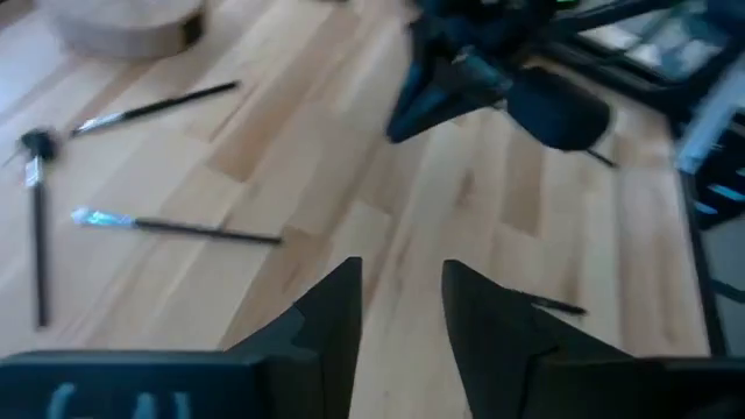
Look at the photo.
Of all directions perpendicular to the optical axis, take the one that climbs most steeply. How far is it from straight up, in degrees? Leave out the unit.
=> 56
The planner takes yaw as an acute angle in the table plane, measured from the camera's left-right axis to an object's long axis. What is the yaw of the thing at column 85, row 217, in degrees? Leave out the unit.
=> 1
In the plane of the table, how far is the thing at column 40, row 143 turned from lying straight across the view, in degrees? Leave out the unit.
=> 66
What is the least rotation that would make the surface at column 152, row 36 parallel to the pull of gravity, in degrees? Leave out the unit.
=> 8
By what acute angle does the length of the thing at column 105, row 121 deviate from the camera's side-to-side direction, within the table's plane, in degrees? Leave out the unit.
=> 37
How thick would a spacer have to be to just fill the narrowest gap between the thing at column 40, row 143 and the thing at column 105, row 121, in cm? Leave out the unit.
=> 1.4
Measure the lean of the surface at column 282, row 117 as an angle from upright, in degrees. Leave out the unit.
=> 90
